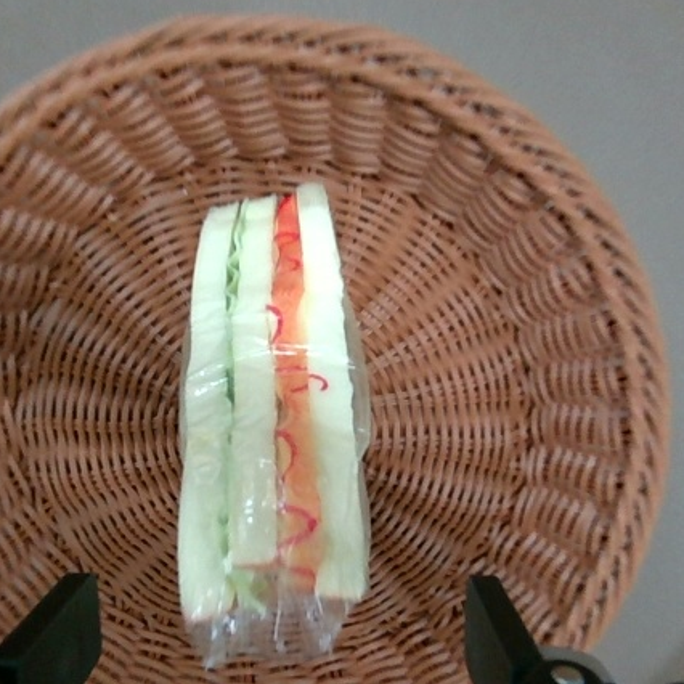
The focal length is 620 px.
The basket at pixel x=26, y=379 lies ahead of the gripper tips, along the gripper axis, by 10.8 cm.
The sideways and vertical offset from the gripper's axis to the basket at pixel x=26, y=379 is 11.7 cm left and 3.8 cm up.
